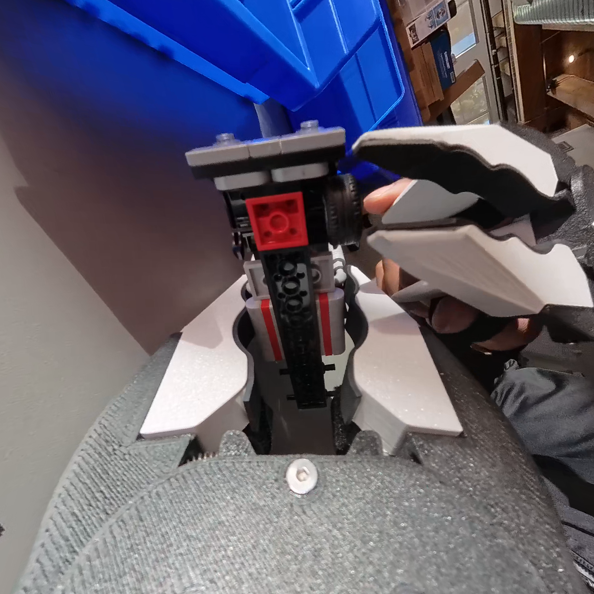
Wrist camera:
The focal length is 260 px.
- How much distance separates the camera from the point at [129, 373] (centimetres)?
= 9.9
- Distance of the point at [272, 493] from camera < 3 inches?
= yes
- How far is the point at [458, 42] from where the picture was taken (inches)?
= 178.2
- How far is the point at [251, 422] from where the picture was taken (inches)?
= 3.0
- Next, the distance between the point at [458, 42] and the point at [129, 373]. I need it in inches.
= 271.4
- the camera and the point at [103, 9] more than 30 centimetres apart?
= no
